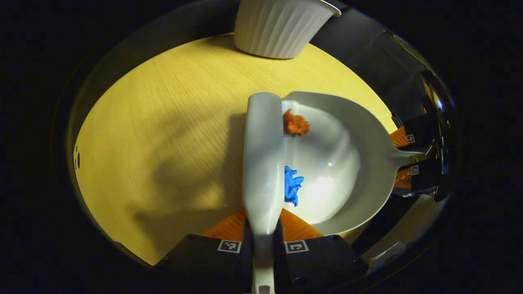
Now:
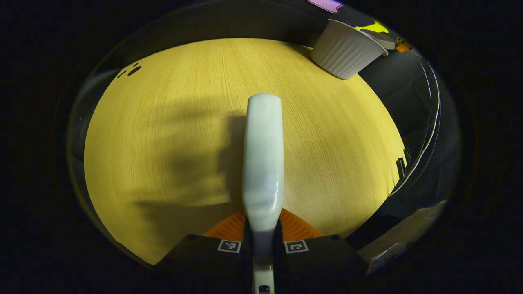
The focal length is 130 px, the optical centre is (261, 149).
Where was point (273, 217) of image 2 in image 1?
on the gripper
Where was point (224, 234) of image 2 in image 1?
on the gripper
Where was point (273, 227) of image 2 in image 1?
on the gripper
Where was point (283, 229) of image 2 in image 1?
on the gripper
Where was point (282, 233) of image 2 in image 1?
on the gripper
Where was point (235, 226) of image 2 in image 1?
on the gripper
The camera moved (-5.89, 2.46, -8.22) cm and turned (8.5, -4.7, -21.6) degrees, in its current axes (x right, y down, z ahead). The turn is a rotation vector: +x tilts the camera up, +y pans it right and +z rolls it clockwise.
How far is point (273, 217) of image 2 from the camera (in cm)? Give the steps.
Match in image 1: it moves with the camera, so can't triangulate
Estimated depth ≈ 9.0 cm
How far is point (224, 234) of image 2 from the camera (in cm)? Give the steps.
Match in image 1: it moves with the camera, so can't triangulate
Estimated depth ≈ 8.0 cm
